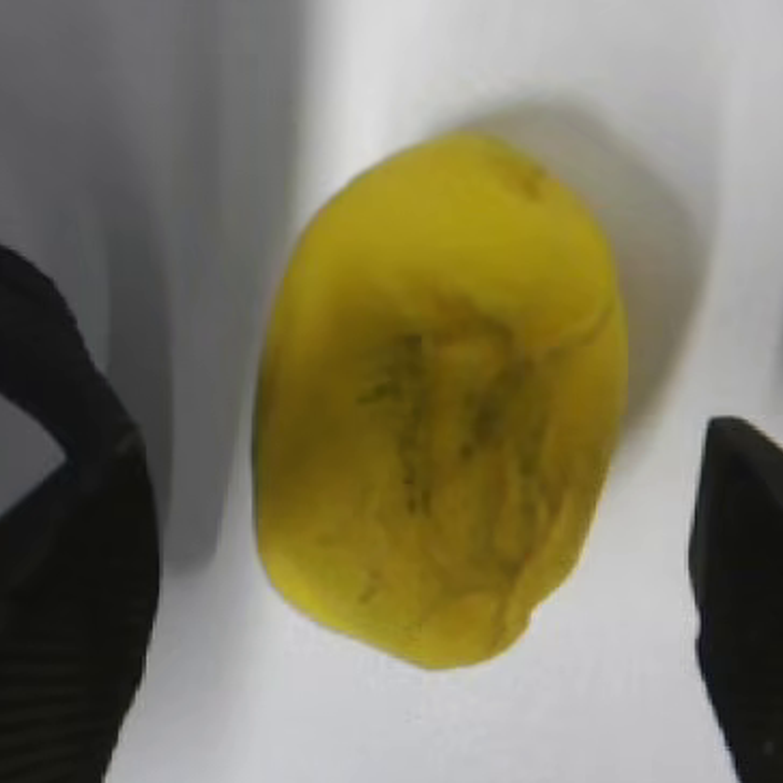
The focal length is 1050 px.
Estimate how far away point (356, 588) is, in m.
0.128
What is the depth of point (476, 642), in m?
0.130
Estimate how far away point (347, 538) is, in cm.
12.4
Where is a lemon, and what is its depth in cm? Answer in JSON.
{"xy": [444, 392], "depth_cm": 11.7}
